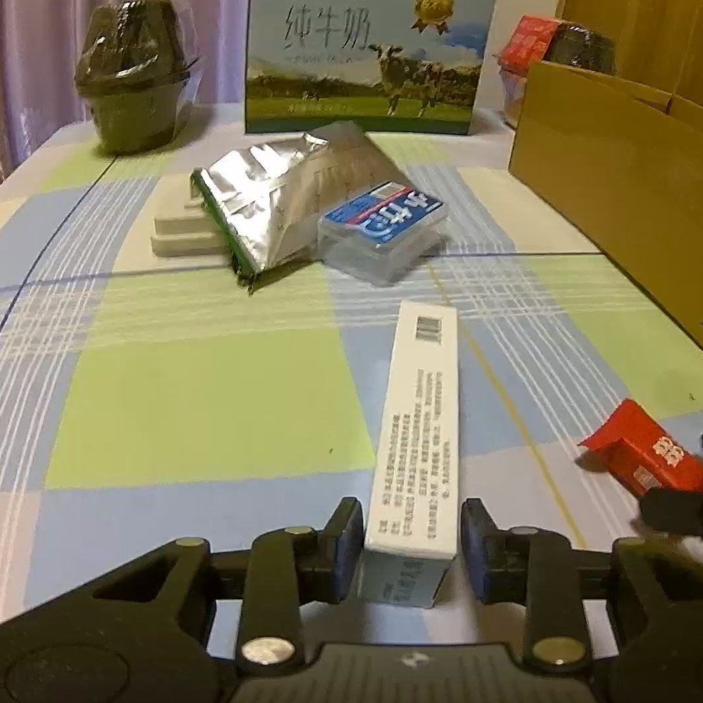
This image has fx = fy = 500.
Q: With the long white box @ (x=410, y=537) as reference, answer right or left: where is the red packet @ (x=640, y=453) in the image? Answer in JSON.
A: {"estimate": "right"}
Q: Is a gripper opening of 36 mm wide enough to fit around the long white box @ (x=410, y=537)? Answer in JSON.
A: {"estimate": true}
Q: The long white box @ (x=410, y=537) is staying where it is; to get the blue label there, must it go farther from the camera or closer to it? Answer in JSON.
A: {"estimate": "closer"}
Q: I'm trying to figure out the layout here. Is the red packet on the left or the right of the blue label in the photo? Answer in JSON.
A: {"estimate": "right"}
